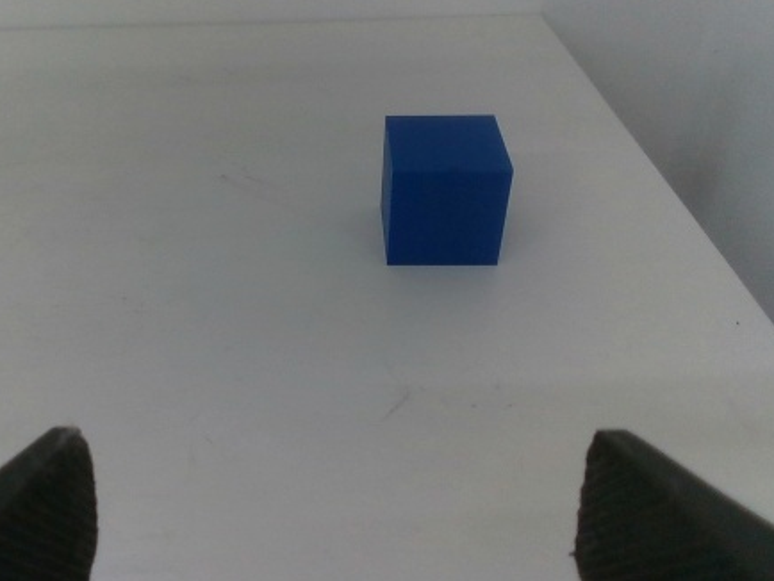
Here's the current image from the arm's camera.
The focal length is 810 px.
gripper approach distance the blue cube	23.5cm
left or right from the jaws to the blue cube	right
